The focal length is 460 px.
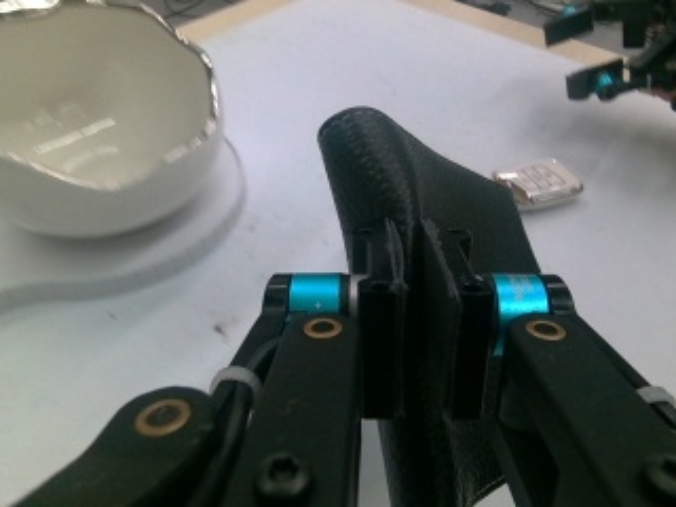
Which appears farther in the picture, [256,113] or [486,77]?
[486,77]

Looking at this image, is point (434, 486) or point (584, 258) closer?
point (434, 486)

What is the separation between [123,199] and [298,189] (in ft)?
0.42

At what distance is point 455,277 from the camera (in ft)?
0.28

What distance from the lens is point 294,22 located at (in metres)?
0.51

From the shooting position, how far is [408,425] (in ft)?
0.31

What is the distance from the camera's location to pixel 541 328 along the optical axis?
7.3 cm

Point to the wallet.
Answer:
(425, 199)

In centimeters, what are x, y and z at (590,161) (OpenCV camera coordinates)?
(21.2, -7.7, 37.1)

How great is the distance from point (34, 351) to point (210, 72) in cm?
16.9

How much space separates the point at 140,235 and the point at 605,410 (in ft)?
0.86

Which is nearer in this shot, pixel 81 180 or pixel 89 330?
pixel 81 180

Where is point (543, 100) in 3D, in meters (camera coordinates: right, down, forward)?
(0.201, -0.149, 0.433)

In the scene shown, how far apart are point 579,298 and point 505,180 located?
9.7 centimetres

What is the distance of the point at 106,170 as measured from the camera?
0.28 meters

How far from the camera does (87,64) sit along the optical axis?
0.905 ft

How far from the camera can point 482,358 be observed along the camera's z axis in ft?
0.27

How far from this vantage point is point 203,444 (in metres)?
0.06
